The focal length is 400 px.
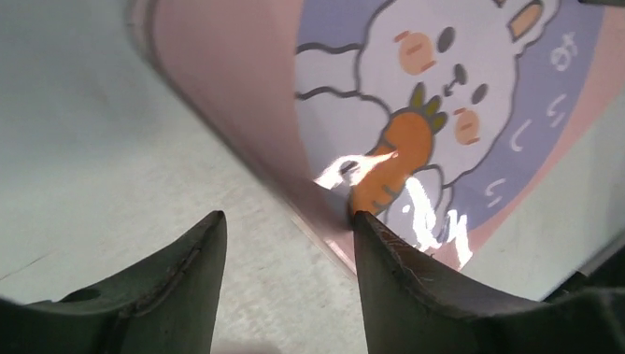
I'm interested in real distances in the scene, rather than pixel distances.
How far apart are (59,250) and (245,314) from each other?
10.3 cm

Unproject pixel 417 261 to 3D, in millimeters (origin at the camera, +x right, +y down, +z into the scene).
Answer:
(25, 20, 97)

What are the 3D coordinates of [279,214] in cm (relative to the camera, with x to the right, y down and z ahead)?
(-1.7, 2.0, 21.0)

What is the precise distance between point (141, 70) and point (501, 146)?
15.7cm

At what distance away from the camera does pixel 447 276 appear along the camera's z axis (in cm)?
8.7

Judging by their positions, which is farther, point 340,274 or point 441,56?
point 340,274

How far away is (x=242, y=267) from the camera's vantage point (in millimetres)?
211

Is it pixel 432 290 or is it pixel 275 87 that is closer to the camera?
pixel 432 290

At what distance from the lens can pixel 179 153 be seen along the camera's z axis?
6.73 inches

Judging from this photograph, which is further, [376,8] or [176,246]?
[376,8]

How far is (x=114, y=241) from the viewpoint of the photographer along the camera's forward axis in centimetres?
17.0

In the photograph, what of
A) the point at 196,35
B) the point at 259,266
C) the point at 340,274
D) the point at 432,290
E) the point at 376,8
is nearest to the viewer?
the point at 432,290

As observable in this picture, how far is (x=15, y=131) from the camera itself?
0.450 feet

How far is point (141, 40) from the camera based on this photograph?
5.79 inches

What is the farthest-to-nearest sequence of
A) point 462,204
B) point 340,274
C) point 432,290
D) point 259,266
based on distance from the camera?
1. point 340,274
2. point 259,266
3. point 462,204
4. point 432,290

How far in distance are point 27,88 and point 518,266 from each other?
0.38 meters

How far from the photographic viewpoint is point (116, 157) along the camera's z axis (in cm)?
15.8

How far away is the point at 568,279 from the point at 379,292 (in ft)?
1.38

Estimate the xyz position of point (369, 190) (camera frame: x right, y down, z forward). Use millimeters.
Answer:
(21, 5, 151)

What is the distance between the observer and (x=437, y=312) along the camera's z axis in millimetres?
65

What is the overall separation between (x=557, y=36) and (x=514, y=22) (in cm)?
3.1

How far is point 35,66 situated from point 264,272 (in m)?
0.14

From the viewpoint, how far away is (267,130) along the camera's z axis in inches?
4.85
